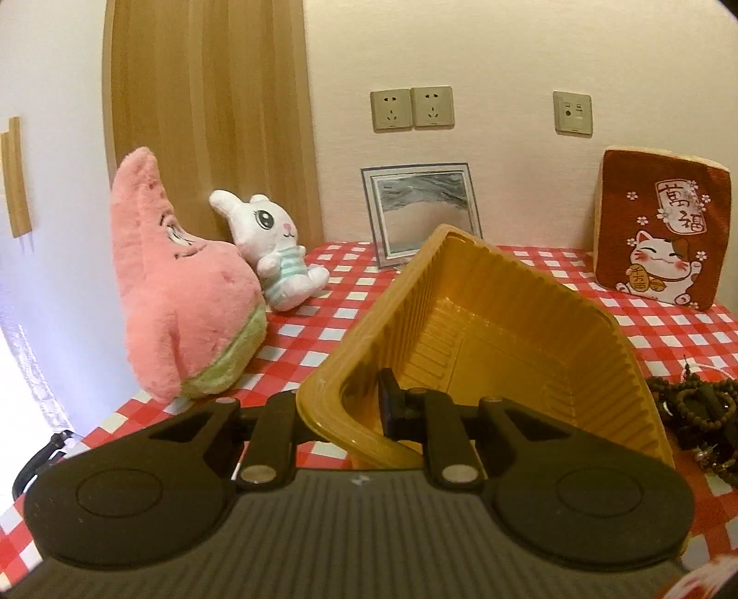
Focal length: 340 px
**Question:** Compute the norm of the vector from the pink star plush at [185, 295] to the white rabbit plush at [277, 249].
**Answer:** 19.5 cm

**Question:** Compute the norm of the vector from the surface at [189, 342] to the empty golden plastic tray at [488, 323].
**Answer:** 27.4 cm

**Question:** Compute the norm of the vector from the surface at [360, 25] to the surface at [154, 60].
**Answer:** 49.2 cm

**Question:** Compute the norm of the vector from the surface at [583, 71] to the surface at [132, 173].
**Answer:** 78.6 cm

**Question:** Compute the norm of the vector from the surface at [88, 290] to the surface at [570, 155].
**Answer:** 88.3 cm

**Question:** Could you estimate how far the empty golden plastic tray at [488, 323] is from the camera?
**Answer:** 32.0 cm

